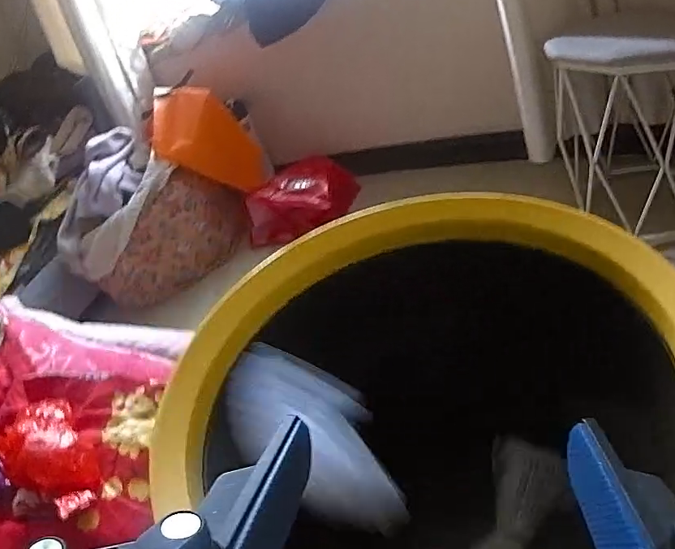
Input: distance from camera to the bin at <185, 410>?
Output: 237 millimeters
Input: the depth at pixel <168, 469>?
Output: 211 millimeters
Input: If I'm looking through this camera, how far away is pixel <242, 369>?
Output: 268 millimeters
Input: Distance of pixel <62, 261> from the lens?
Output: 1602 millimeters
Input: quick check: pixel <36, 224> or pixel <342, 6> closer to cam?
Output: Pixel <342, 6>
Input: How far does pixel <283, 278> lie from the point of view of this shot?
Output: 294 millimeters
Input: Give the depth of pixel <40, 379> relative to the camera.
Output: 402 millimeters
